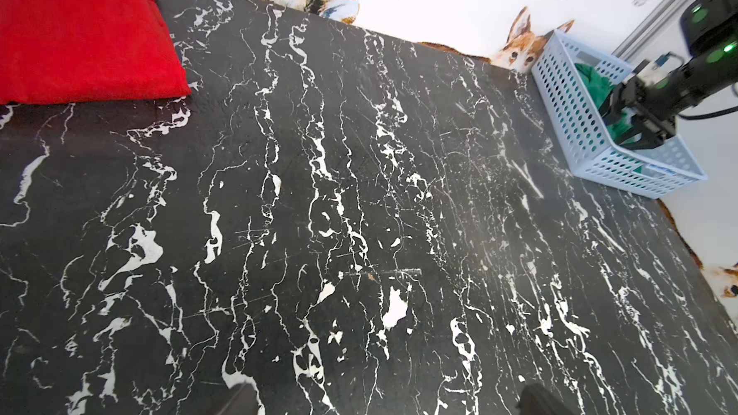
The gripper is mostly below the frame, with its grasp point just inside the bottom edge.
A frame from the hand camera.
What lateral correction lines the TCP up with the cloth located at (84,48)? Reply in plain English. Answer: Something like 11 in to the left.
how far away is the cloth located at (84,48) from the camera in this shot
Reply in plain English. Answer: 10 in.
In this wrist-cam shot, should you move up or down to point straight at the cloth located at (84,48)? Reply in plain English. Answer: Up, in the camera frame.
